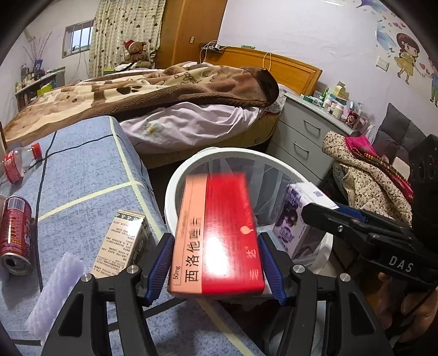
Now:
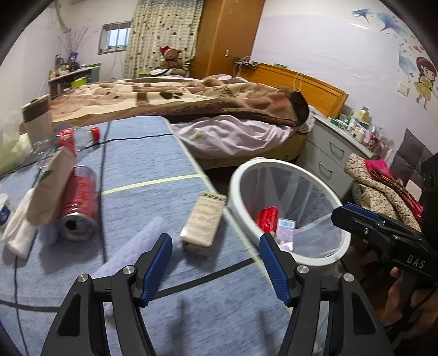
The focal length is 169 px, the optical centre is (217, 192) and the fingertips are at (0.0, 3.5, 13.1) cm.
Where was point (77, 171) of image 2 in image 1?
[9, 203]
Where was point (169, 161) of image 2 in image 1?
[100, 170]
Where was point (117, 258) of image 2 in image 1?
[41, 299]
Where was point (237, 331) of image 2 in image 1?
out of view
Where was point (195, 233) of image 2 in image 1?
[105, 270]
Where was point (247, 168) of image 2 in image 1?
[192, 162]
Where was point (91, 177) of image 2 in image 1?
[21, 208]
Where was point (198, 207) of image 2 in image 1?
[110, 234]
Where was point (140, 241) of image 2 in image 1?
[54, 281]
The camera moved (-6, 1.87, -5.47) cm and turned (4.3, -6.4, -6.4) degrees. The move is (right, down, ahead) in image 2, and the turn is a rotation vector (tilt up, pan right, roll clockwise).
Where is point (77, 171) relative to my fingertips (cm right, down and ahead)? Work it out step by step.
In image 1: (9, 203)
Lens distortion: too large to triangulate
Estimated depth ~ 15.4 cm
Right of the camera ~ -17.4 cm
Down from the camera ~ -2.6 cm
From the fingertips = (right, down, depth) - fingertips = (-17.4, -2.6, 15.4) - (0.0, 3.5, 13.1) = (-17.4, -6.1, 2.3) cm
Between the fingers? no
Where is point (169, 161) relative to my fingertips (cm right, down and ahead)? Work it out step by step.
In image 1: (100, 170)
Lens distortion: too large to triangulate
Estimated depth ~ 27.6 cm
Right of the camera ~ -8.2 cm
Down from the camera ~ -5.2 cm
From the fingertips = (right, down, depth) - fingertips = (-8.2, -5.2, 27.6) - (0.0, 3.5, 13.1) = (-8.2, -8.7, 14.5) cm
Between the fingers? no
